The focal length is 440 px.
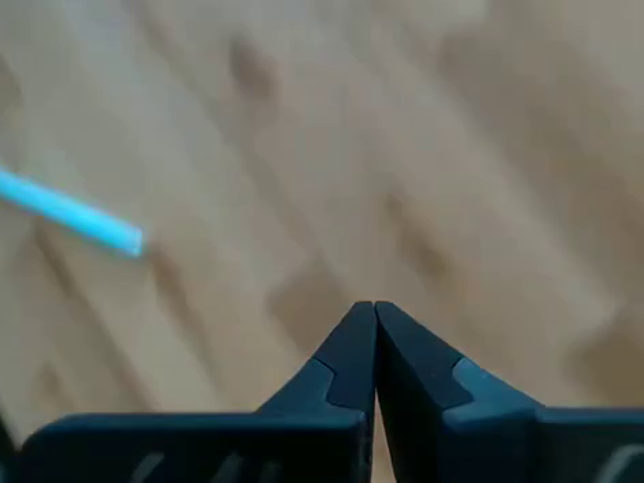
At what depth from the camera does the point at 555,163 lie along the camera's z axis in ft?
0.632

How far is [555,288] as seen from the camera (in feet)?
0.629

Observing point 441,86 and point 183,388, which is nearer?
point 441,86

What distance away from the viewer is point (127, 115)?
0.840 feet

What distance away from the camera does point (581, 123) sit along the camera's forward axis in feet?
0.624

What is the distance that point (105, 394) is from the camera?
256 millimetres

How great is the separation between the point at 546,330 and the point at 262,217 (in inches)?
5.74

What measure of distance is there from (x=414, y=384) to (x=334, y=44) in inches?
7.72

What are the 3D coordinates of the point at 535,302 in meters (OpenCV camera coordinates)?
(0.096, 0.027, 0.194)

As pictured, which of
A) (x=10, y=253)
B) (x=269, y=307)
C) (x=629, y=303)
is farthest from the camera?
(x=10, y=253)

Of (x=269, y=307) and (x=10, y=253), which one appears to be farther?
(x=10, y=253)

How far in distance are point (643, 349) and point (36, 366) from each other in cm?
32.3

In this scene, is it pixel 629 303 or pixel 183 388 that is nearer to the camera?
pixel 629 303

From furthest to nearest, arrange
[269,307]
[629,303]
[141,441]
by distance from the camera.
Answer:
[269,307] > [629,303] > [141,441]

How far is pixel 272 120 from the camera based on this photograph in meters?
0.231

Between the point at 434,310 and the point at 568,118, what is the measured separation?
10.5 cm

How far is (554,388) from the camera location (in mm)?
191

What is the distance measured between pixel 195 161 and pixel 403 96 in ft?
0.378

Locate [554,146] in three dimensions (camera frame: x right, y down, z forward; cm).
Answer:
(10.4, -4.2, 19.3)

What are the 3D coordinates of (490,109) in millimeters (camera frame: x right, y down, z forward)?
(78, -61, 201)

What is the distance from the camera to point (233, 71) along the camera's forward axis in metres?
0.238

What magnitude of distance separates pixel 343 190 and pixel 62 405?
0.211m

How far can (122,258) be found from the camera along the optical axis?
0.255 m
